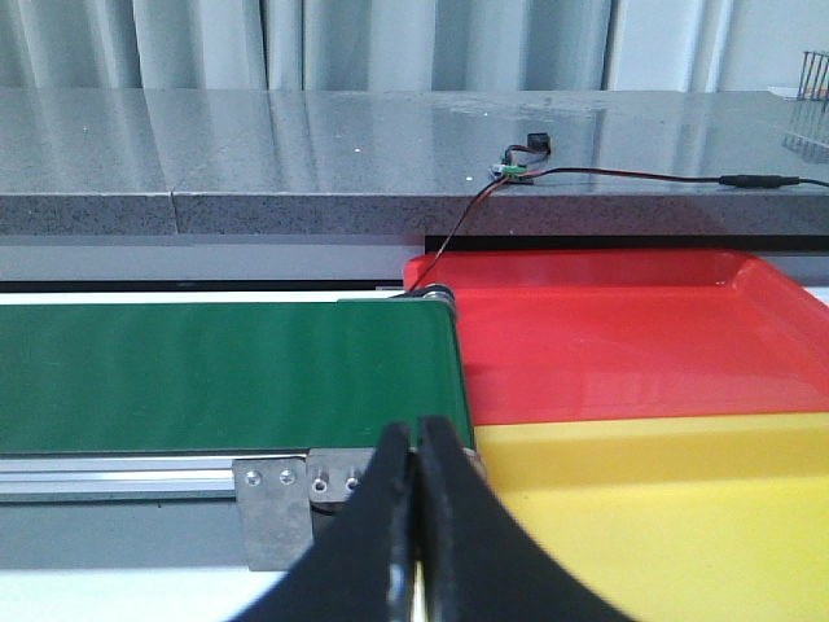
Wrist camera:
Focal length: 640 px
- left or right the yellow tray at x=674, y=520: Right
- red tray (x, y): x=622, y=337
